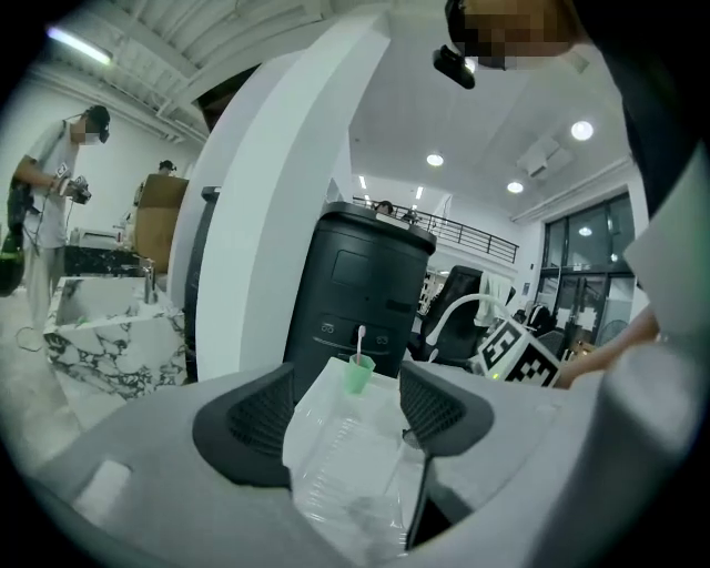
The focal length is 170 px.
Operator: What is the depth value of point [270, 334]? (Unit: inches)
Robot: 18.8 inches
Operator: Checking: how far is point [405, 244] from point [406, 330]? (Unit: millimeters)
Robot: 370 millimeters
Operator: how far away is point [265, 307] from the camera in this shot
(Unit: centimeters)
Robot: 42.8 centimeters
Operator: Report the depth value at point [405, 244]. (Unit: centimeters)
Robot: 64.6 centimeters
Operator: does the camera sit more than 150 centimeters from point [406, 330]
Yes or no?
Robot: no
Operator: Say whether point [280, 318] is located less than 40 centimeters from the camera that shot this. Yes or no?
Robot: no
